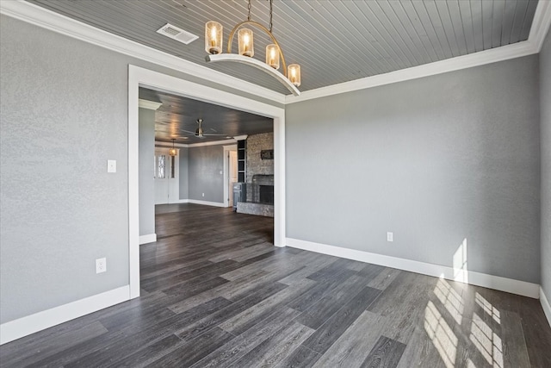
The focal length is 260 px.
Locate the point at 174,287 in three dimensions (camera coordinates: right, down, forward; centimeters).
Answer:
(-114, 117, 299)

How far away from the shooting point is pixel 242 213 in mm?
8695

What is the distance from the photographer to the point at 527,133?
272 cm

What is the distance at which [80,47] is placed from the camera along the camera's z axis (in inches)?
94.6

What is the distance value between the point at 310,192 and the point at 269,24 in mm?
2647

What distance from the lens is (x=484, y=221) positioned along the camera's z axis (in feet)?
9.66

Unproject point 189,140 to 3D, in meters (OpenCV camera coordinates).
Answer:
(-3.37, -1.69, 10.41)

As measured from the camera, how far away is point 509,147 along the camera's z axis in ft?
9.22

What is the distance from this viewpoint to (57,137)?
2285 mm

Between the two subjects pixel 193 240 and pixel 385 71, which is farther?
pixel 193 240

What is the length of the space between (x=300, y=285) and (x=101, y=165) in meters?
2.41

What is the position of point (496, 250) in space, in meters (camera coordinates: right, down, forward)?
(2.41, 0.72, 2.89)

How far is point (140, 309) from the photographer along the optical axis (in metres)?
2.50

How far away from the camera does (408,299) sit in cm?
268

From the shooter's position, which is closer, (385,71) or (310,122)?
(385,71)

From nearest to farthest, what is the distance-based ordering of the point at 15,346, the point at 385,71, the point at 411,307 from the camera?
the point at 15,346, the point at 411,307, the point at 385,71

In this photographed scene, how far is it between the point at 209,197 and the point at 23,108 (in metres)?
8.81

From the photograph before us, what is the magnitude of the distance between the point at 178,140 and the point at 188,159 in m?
1.60

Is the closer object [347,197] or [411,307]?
[411,307]

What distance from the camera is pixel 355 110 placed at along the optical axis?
3.89 m

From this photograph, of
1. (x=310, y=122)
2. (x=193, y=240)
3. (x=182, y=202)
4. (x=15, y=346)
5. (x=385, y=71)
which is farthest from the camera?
(x=182, y=202)

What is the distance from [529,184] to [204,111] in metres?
5.13

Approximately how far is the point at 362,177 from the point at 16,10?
3.91 metres
